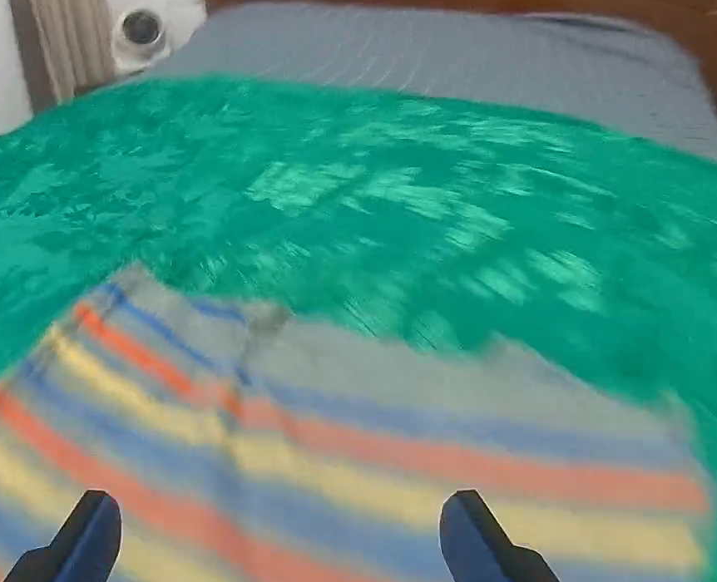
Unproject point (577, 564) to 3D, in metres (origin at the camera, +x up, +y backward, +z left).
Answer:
(-0.115, -0.191, -0.102)

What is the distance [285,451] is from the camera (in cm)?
25.4

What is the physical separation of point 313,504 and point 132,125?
2.471 feet

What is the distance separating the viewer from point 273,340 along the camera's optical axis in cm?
33.2

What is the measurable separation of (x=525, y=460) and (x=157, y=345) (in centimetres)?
23.7

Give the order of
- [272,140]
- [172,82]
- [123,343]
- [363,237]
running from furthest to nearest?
[172,82], [272,140], [363,237], [123,343]

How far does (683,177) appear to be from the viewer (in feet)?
2.061

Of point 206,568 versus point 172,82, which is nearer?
point 206,568

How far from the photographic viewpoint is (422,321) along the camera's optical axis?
1.150 ft

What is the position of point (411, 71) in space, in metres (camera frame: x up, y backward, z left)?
(0.485, -1.063, -0.128)

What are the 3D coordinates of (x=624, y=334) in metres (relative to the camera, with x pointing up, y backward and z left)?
(-0.025, -0.347, -0.199)

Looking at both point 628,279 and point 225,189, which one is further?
point 225,189

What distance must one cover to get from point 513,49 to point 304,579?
4.138ft

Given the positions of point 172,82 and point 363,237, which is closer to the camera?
point 363,237

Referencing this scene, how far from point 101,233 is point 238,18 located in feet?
4.105

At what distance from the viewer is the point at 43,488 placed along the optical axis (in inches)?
8.58

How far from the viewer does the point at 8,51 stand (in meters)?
1.669

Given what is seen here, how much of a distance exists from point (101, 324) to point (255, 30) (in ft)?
4.133

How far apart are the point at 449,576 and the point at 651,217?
1.573ft

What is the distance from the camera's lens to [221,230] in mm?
458

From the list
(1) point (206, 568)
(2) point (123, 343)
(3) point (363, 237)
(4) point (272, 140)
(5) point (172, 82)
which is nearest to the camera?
(1) point (206, 568)

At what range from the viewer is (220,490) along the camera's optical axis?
231 mm

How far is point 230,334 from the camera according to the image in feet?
1.097
